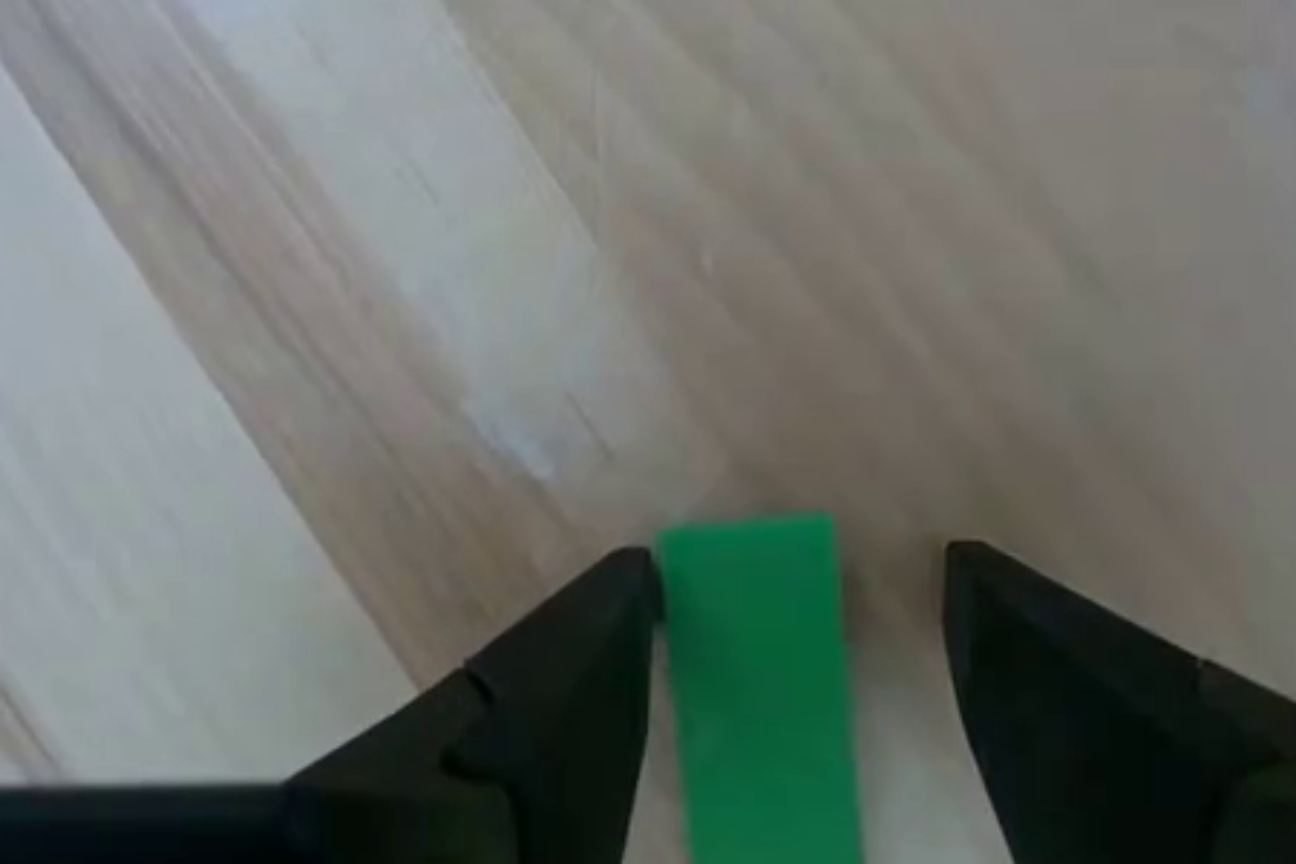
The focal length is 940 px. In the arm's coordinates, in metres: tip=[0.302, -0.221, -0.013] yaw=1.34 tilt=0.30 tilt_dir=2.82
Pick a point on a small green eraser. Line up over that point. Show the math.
Small green eraser: at (747, 571)
Spot straight below the gripper: (787, 575)
Offset right in the picture ~ -0.006 m
Offset up in the picture ~ 0.004 m
Picture right, in the arm's axes = (cos(yaw), sin(yaw)) = (cos(1.34), sin(1.34)) = (0.229, 0.973)
Picture up, in the arm's axes = (-sin(yaw), cos(yaw)) = (-0.973, 0.229)
Move = offset right * picture right + offset up * picture up = -0.006 * (0.229, 0.973) + 0.004 * (-0.973, 0.229) = (-0.005, -0.005) m
Target = tip + move = (0.302, -0.221) + (-0.005, -0.005) = (0.297, -0.226) m
Length of the move = sqrt((-0.005)**2 + (-0.005)**2) = 0.007 m
Lined up to begin with (within 0.02 m)? 0.007 < 0.02, so yes
